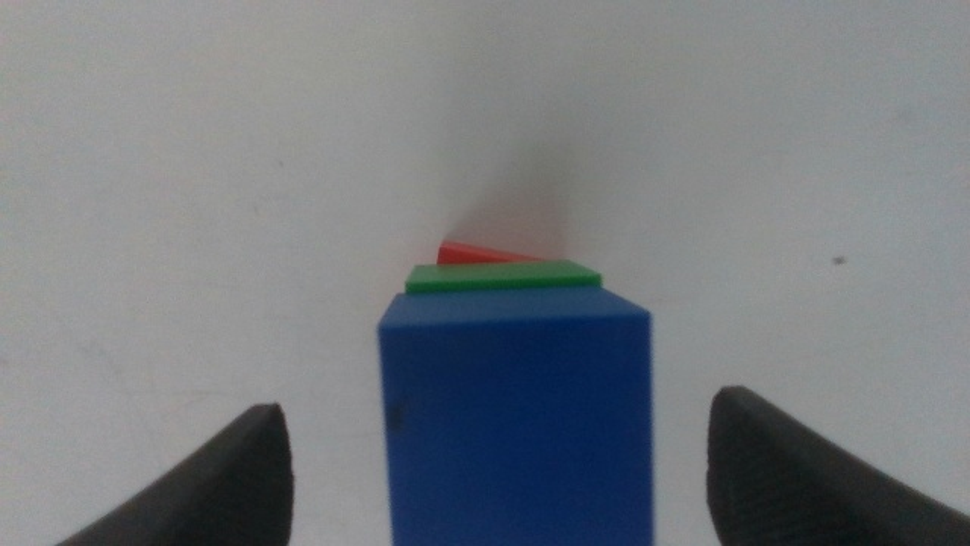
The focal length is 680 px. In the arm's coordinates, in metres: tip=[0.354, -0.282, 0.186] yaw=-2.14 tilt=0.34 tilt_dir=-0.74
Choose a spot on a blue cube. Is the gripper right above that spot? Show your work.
Blue cube: at (517, 364)
Where the gripper would land: (494, 382)
Gap right in the picture ≈ 0.006 m
Gap up in the picture ≈ 0.004 m
Picture right, in the arm's axes = (cos(yaw), sin(yaw)) = (cos(-2.14), sin(-2.14)) = (-0.539, -0.842)
Picture up, in the arm's axes = (-sin(yaw), cos(yaw)) = (0.842, -0.539)
Move = gap right · picture right + gap up · picture up = 0.006 · (-0.539, -0.842) + 0.004 · (0.842, -0.539) = (0.000, -0.007) m
Target = tip + move = (0.354, -0.282) + (0.000, -0.007) = (0.354, -0.289) m
Length of the move = √(0.000² + (-0.007)²) = 0.007 m
Lined up (within 0.02 m)? 0.007 < 0.02, so yes
